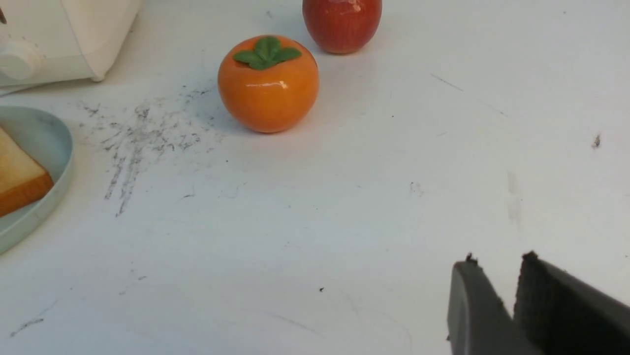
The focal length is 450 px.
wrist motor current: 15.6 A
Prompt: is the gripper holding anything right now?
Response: No, the gripper isn't holding or touching anything that can be seen.

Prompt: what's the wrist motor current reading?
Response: The wrist motor current is 15.6 A.

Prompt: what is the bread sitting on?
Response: The bread is on a pale round plate.

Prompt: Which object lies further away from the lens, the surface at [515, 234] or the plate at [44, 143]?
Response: the plate at [44, 143]

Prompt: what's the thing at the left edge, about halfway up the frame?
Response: It's a light blue-grey dish with a slice of bread or toast on it.

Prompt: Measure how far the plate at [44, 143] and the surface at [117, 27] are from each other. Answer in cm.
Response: 15.3 cm

